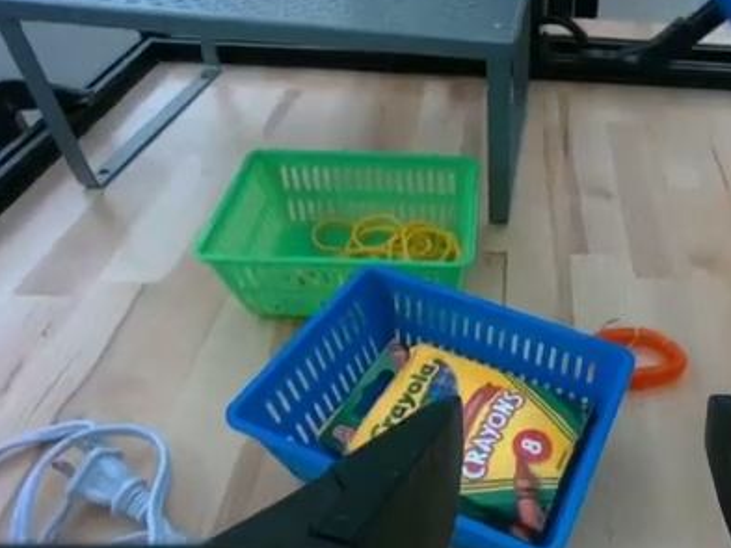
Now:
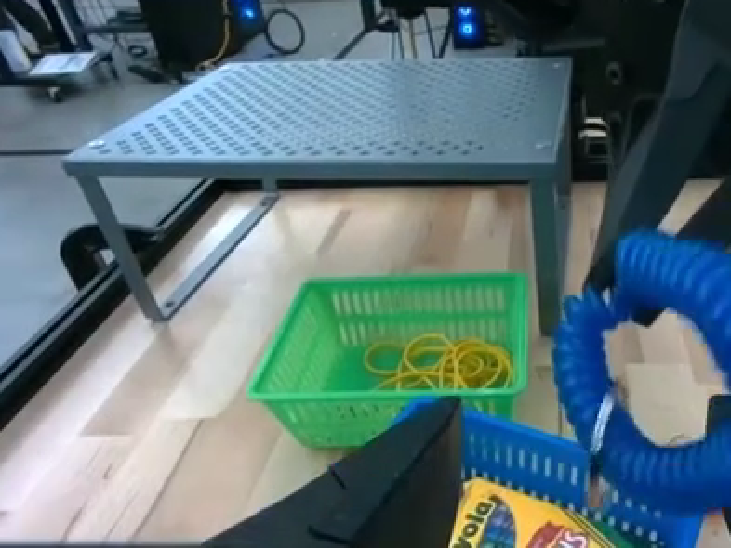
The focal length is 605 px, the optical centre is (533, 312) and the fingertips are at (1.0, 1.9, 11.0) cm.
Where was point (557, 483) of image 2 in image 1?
[498, 351]
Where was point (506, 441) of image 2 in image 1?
[452, 312]
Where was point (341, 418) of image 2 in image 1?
[290, 286]
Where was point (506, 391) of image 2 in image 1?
[454, 264]
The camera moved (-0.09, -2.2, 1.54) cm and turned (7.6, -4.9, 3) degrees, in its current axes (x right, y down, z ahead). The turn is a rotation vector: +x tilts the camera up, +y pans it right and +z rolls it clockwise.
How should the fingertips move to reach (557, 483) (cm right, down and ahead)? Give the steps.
Match in image 1: (498, 351)
Lens distortion: small
Without the rotation = (498, 351) rotated by (-7.6, 4.9, -3) degrees = (554, 433)
Disparity in y = 433 - 483 = -50 px
Pixels from centre = 433 - 312 = 121 px
Depth = (focal length * move down - pixels from centre * move ahead) / disparity = (605 * (-2.2) - 121 * 1.54) / (-50) = (-1331 - 186.34) / (-50) = -1517.34 / (-50) = 30.3 cm
Right of the camera = (x - centre x) * depth / focal length = (557 - 533) * 30.3 / 605 = 1.2 cm
Down from the camera = (y - centre y) * depth / focal length = (483 - 312) * 30.3 / 605 = 8.6 cm
Offset = (right, down, depth) - fingertips = (1.2, 8.6, 30.3) - (1.0, 1.9, 11.0) = (0.2, 6.7, 19.3) cm
Is that point where the fingertips would close? no
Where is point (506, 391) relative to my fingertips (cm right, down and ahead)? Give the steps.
Match in image 1: (454, 264)
Lens distortion: small
Without the rotation = (454, 264) rotated by (-7.6, 4.9, -3) degrees = (506, 347)
Disparity in y = 347 - 391 = -44 px
Pixels from centre = 347 - 312 = 35 px
Depth = (focal length * move down - pixels from centre * move ahead) / disparity = (605 * (-2.2) - 35 * 1.54) / (-44) = (-1331 - 53.9) / (-44) = -1384.9 / (-44) = 31.5 cm
Right of the camera = (x - centre x) * depth / focal length = (506 - 533) * 31.5 / 605 = -1.4 cm
Down from the camera = (y - centre y) * depth / focal length = (391 - 312) * 31.5 / 605 = 4.1 cm
Offset = (right, down, depth) - fingertips = (-1.4, 4.1, 31.5) - (1.0, 1.9, 11.0) = (-2.4, 2.2, 20.5) cm
Is that point where the fingertips would close? no
